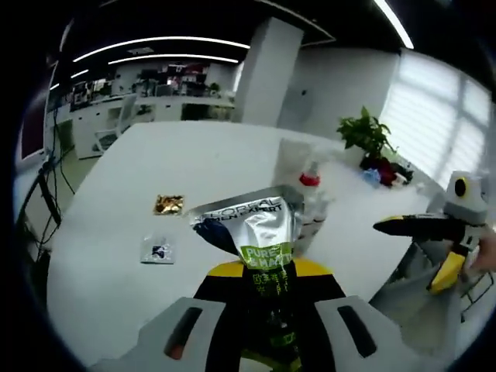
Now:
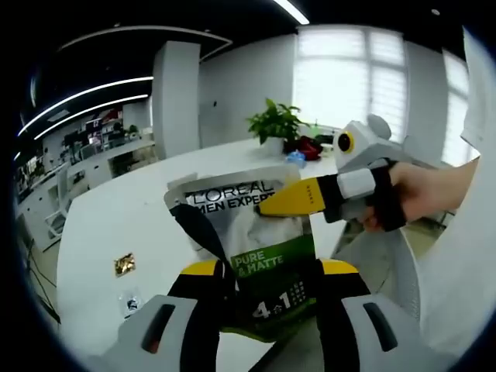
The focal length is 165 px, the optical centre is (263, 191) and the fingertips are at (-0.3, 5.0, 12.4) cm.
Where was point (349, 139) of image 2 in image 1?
[465, 187]
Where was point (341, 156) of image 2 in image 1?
[454, 199]
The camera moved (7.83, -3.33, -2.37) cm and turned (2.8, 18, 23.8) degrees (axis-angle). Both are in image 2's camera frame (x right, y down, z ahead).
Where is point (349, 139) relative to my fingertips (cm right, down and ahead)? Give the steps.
Match in image 1: (465, 187)
Lens distortion: too large to triangulate
Estimated depth: about 17.1 cm
Right of the camera: about 10.2 cm
Down from the camera: about -6.1 cm
From the fingertips = (right, down, depth) - fingertips = (10.2, -6.1, 17.1) - (-0.3, 5.0, 12.4) = (10.5, -11.1, 4.7) cm
Between the fingers? no
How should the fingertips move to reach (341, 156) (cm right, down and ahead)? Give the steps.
Match in image 1: (454, 199)
Lens distortion: too large to triangulate
Estimated depth: about 18.8 cm
Right of the camera: about 9.8 cm
Down from the camera: about -4.3 cm
From the fingertips = (right, down, depth) - fingertips = (9.8, -4.3, 18.8) - (-0.3, 5.0, 12.4) = (10.1, -9.3, 6.4) cm
Between the fingers? no
